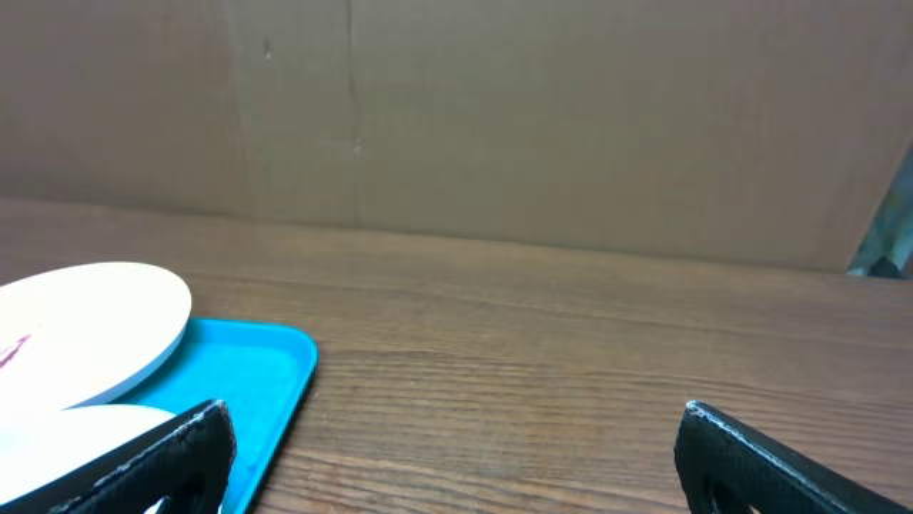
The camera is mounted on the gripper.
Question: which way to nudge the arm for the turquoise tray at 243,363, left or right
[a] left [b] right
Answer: a

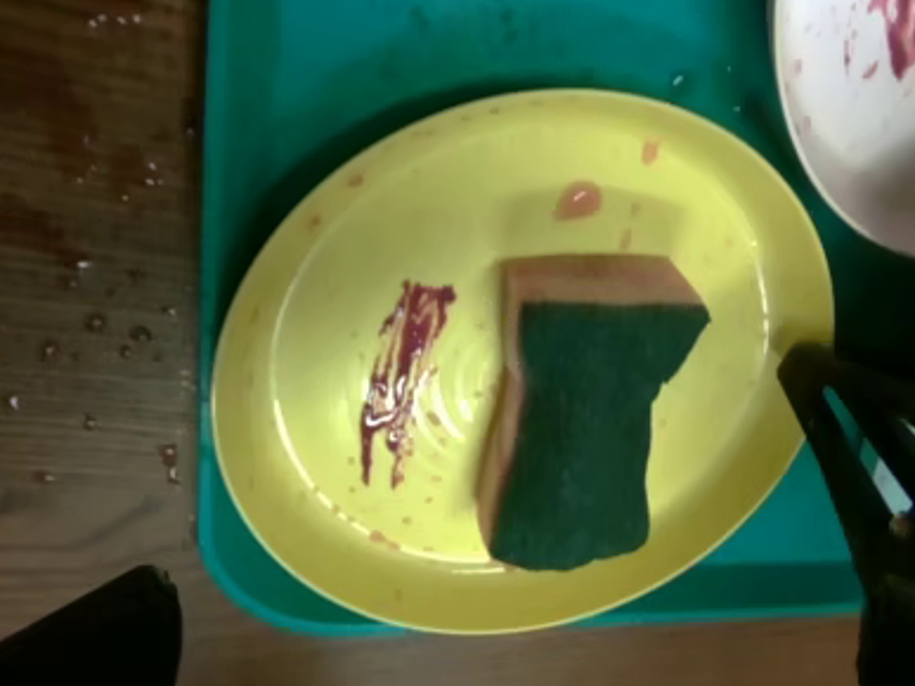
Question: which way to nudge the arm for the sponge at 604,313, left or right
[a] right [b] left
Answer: a

